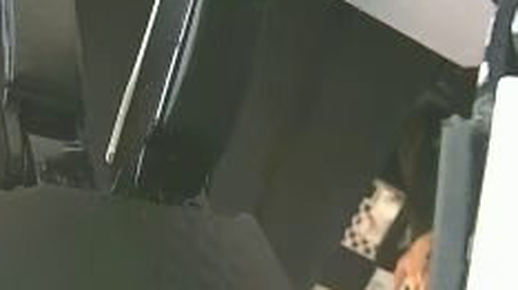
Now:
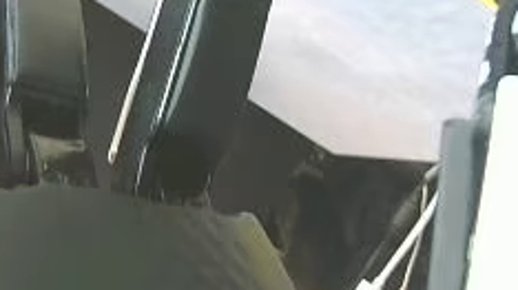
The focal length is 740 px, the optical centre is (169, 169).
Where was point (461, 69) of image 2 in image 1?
out of view
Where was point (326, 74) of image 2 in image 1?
out of view
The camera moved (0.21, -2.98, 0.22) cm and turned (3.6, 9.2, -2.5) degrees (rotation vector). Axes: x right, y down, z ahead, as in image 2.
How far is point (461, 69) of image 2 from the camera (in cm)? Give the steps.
In image 1: out of view, so can't triangulate
Depth ~ 40.5 cm
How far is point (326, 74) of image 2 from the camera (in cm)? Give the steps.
In image 1: out of view, so can't triangulate
Depth ~ 54.5 cm
